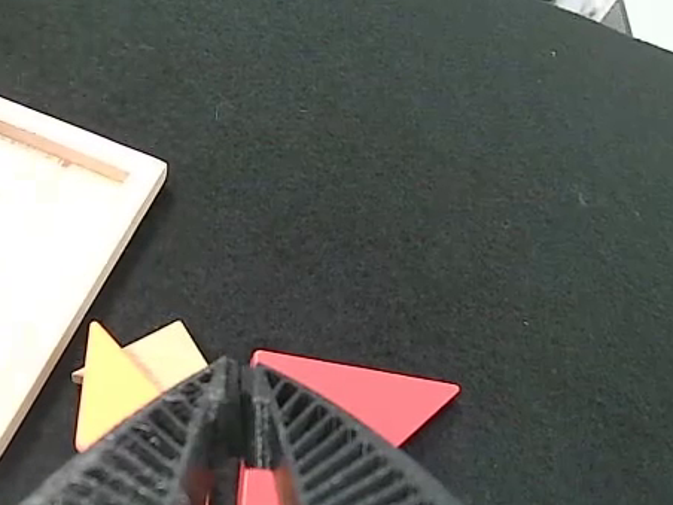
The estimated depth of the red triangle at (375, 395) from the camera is 0.205 metres.
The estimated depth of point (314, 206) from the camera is 0.244 metres.
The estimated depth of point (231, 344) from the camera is 0.204 metres.
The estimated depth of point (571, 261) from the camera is 0.266 metres.
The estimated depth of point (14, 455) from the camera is 0.170 metres.
